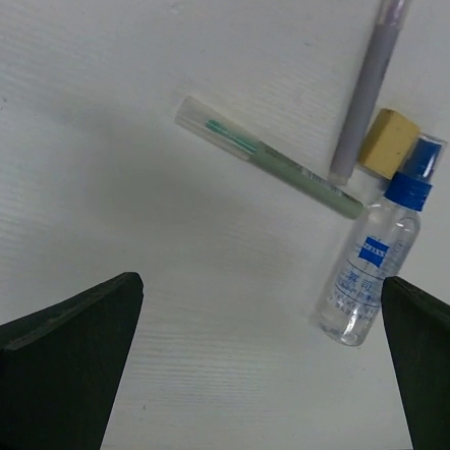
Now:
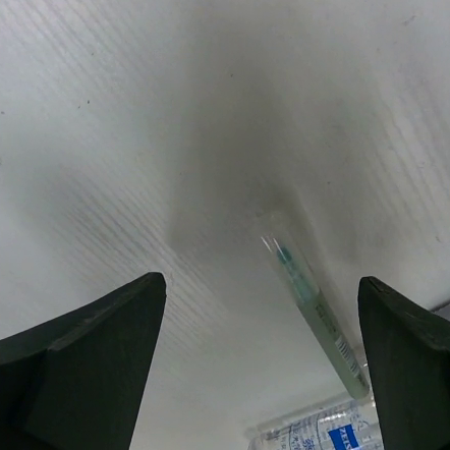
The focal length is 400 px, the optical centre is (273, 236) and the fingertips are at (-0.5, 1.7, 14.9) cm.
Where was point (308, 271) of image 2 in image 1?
[241, 129]
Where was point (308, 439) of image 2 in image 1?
[350, 274]
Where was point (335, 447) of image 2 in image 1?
[373, 262]
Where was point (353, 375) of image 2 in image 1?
[337, 194]
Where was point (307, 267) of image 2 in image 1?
[238, 127]
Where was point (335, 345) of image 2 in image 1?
[303, 175]
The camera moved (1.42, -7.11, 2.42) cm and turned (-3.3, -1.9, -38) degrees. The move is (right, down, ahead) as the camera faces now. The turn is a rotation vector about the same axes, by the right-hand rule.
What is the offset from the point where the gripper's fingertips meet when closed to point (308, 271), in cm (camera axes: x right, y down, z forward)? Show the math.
Same point in image 1: (241, 129)
Lens distortion: small
With the camera's turn undone = (241, 129) rotated by (3.3, 1.9, 38) degrees = (334, 113)
Disparity in y = 113 − 271 = -158 px
Pixels from centre = 113 − 236 = -123 px
Depth = (focal length × move down − pixels from centre × move ahead) / disparity = (400 × (-7.11) − (-123) × 2.42) / (-158) = (-2844 − (-297.66)) / (-158) = -2546.34 / (-158) = 16.1 cm
Right of the camera = (x − centre x) × depth / focal length = (308 − 273) × 16.1 / 400 = 1.4 cm
Down from the camera = (y − centre y) × depth / focal length = (271 − 236) × 16.1 / 400 = 1.4 cm
From the fingertips = (right, down, depth) − fingertips = (1.4, 1.4, 16.1) − (-0.5, 1.7, 14.9) = (1.9, -0.3, 1.2) cm
Is that point where the fingertips would close? maybe
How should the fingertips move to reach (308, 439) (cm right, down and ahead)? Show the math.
Same point in image 1: (350, 274)
Lens distortion: small
With the camera's turn undone = (350, 274) rotated by (3.3, 1.9, 38) degrees = (330, 296)
Disparity in y = 296 − 439 = -143 px
Pixels from centre = 296 − 236 = 60 px
Depth = (focal length × move down − pixels from centre × move ahead) / disparity = (400 × (-7.11) − 60 × 2.42) / (-143) = (-2844 − 145.2) / (-143) = -2989.2 / (-143) = 20.9 cm
Right of the camera ≈ 1.9 cm
Down from the camera ≈ 10.8 cm
From the fingertips = (right, down, depth) − fingertips = (1.9, 10.8, 20.9) − (-0.5, 1.7, 14.9) = (2.4, 9.1, 6.0) cm
Is that point where the fingertips would close? no
